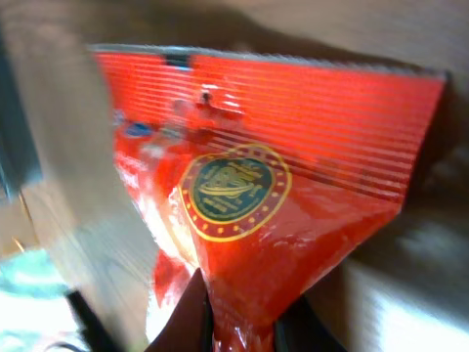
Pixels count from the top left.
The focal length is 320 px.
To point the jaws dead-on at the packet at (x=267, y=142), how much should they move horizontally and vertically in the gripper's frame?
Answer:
0.010 meters to the right, 0.040 meters up.
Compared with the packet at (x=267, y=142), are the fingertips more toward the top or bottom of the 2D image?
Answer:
Bottom.
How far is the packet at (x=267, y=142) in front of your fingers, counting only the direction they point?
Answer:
Roughly 0.021 meters.
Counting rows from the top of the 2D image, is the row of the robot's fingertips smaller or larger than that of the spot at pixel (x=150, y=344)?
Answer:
Smaller.
